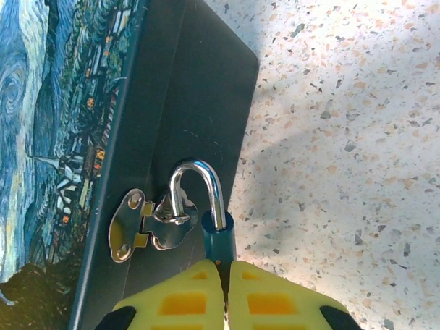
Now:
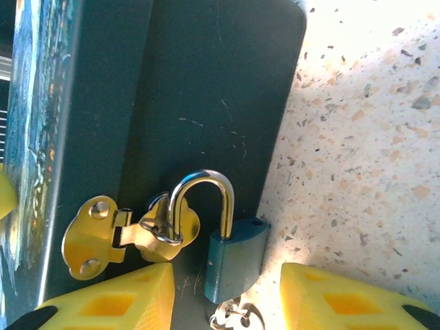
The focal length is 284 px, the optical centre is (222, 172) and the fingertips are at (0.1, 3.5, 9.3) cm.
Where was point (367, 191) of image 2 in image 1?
[300, 174]
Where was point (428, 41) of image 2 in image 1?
[324, 78]
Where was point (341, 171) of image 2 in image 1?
[281, 163]
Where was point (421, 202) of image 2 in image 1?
[333, 175]
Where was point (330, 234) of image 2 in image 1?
[278, 209]
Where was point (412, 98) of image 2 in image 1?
[320, 112]
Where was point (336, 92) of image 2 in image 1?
[271, 110]
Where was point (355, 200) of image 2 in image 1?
[293, 181]
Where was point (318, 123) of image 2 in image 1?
[261, 131]
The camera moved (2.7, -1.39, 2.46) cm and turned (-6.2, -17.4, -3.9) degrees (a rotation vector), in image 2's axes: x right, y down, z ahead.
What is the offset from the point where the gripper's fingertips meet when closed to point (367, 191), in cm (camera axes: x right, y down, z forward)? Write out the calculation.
Same point in image 1: (300, 174)
Lens distortion: small
Without the rotation = (300, 174) rotated by (6.2, 17.4, 3.9) degrees = (406, 150)
Parallax in y = 150 - 191 = -41 px
Pixels from centre = 150 - 172 = -22 px
Depth = (focal length * move down - pixels from centre * move ahead) / parallax = (284 * (-1.39) - (-22) * 2.46) / (-41) = (-394.76 - (-54.12)) / (-41) = -340.64 / (-41) = 8.3 cm
Right of the camera = (x - centre x) * depth / focal length = (367 - 222) * 8.3 / 284 = 4.2 cm
Down from the camera = (y - centre y) * depth / focal length = (191 - 172) * 8.3 / 284 = 0.6 cm
Offset = (right, down, depth) - fingertips = (4.2, 0.6, 8.3) - (0.1, 3.5, 9.3) = (4.1, -2.9, -1.0) cm
Between the fingers? no
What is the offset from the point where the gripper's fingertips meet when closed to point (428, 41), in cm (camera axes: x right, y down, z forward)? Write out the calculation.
Same point in image 1: (324, 78)
Lens distortion: small
Without the rotation = (324, 78) rotated by (6.2, 17.4, 3.9) degrees = (455, 33)
Parallax in x = 455 - 428 = 27 px
Pixels from centre = 455 - 222 = 233 px
Depth = (focal length * move right - pixels from centre * move ahead) / parallax = (284 * 2.7 - 233 * 2.46) / 27 = (766.8 - 573.18) / 27 = 193.62 / 27 = 7.2 cm
Right of the camera = (x - centre x) * depth / focal length = (428 - 222) * 7.2 / 284 = 5.2 cm
Down from the camera = (y - centre y) * depth / focal length = (41 - 172) * 7.2 / 284 = -3.3 cm
Offset = (right, down, depth) - fingertips = (5.2, -3.3, 7.2) - (0.1, 3.5, 9.3) = (5.1, -6.8, -2.1) cm
Between the fingers? no
